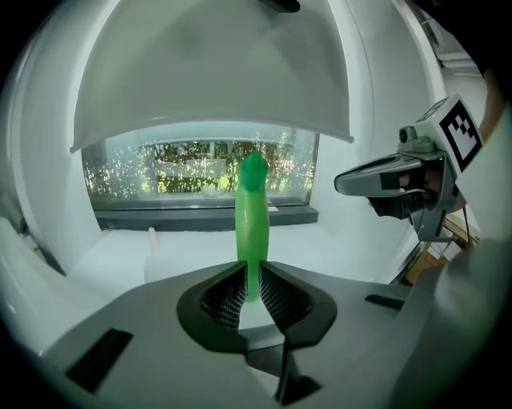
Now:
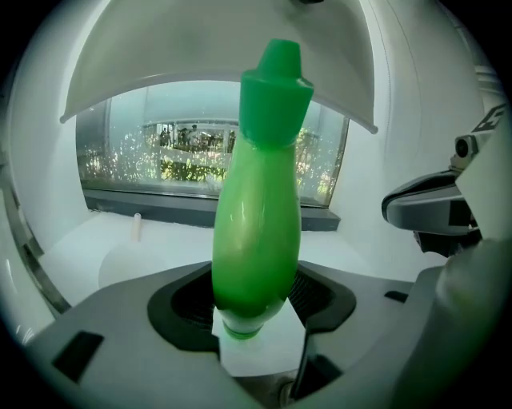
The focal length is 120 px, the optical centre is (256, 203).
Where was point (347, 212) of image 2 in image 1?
[325, 206]
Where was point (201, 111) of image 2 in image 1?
[191, 132]
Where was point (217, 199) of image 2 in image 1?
[215, 208]
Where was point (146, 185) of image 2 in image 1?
[146, 201]
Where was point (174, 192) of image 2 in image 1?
[173, 206]
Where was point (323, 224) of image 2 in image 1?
[305, 218]
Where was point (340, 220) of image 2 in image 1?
[319, 214]
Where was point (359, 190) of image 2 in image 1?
[331, 187]
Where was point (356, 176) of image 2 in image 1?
[328, 176]
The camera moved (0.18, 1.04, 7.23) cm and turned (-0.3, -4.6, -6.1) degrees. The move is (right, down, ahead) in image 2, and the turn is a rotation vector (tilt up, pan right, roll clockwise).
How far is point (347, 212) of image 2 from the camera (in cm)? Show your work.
Match in image 1: (325, 206)
Lens distortion: too large to triangulate
Estimated depth ~ 31.4 cm
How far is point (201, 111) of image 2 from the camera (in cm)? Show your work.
Match in image 1: (191, 132)
Lens distortion: too large to triangulate
Estimated depth ~ 30.6 cm
